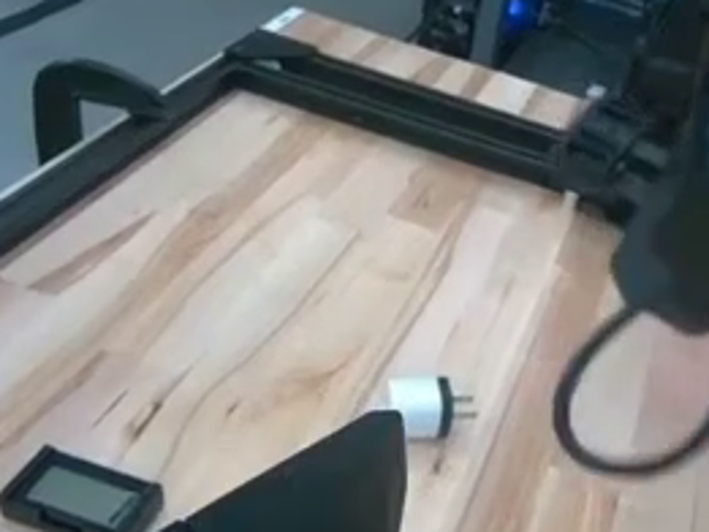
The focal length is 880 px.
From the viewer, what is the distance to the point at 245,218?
0.670 m

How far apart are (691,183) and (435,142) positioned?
1.692ft

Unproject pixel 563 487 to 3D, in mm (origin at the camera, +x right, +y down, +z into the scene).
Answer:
(118, 127, 489)

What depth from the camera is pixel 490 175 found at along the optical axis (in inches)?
29.81

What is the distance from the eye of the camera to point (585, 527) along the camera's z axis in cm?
46.6

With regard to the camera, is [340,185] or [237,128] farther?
[237,128]

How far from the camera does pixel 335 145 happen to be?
0.770 m

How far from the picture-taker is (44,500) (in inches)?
17.80

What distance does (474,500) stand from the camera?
47.9 cm

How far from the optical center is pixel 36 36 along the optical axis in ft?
9.490

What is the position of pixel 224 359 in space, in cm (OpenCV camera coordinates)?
(-7.4, 5.6, 55.3)

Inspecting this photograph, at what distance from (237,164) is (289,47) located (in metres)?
0.185

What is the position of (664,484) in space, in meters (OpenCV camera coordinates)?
(0.181, 0.130, 0.494)

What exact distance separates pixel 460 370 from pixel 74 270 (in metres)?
0.251

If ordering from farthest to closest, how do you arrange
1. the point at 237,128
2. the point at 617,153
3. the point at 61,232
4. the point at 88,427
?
the point at 237,128 > the point at 61,232 > the point at 88,427 > the point at 617,153

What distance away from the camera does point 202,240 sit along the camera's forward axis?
64.5cm

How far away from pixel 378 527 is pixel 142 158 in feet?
2.135

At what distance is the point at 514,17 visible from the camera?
2.539m

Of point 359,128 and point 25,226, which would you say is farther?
point 359,128

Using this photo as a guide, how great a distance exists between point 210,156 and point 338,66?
0.599 ft

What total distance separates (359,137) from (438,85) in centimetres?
12.3

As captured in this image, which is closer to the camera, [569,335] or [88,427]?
[88,427]

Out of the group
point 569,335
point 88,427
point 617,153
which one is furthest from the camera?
point 569,335
